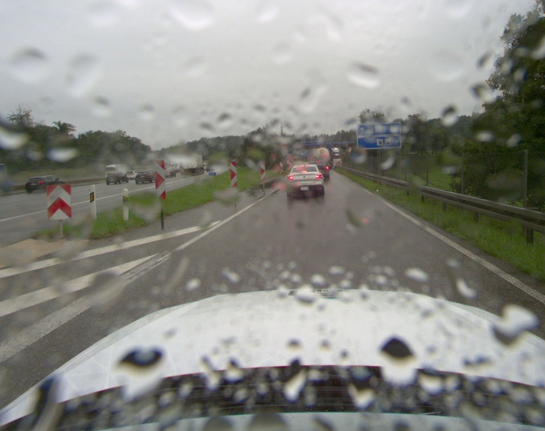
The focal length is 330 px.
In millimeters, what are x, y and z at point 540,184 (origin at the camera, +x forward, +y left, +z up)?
(7345, -6500, 717)

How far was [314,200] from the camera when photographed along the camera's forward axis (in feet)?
47.0

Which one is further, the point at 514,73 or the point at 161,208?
the point at 161,208

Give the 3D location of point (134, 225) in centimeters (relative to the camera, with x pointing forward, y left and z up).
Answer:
(920, 348, -18)

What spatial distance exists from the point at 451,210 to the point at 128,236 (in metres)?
8.53

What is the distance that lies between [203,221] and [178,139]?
2.35 meters

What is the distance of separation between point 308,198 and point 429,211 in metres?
6.22

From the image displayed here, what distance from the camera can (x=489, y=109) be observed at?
936cm

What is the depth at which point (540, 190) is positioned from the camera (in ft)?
24.1

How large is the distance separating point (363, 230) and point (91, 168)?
628 cm

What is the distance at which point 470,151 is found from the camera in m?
8.87

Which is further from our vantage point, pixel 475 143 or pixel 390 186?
pixel 390 186

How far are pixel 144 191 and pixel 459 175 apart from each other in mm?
9710

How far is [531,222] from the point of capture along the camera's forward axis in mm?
4734

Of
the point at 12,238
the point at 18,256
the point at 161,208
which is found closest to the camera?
the point at 18,256

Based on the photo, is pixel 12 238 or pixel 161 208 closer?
pixel 12 238

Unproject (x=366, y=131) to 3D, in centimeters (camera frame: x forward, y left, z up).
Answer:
(3215, -959, 844)

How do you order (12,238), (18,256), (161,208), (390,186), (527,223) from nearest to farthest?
(527,223)
(18,256)
(12,238)
(161,208)
(390,186)

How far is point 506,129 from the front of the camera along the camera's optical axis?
737 centimetres

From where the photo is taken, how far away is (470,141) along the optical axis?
9.58 m

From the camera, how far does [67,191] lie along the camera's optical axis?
7.86 meters

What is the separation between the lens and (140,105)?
8336 mm

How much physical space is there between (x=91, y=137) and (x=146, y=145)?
118 cm
